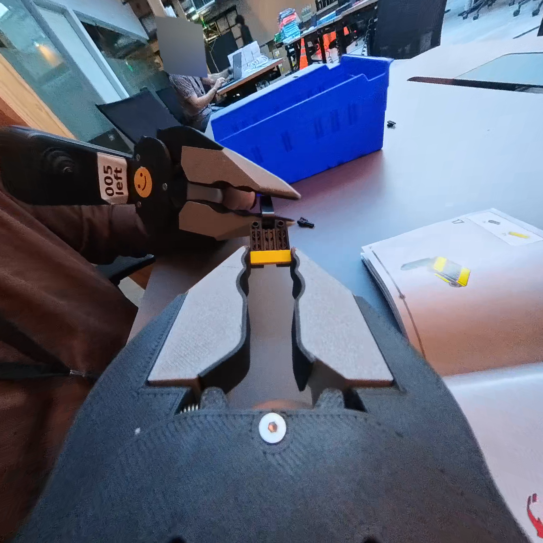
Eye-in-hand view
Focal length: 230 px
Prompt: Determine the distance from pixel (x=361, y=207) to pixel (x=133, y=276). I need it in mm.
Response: 1044

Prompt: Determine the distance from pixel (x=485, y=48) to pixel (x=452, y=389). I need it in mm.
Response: 701

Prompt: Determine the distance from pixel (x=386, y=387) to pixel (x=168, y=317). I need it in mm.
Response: 73

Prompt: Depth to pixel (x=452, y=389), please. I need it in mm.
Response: 128

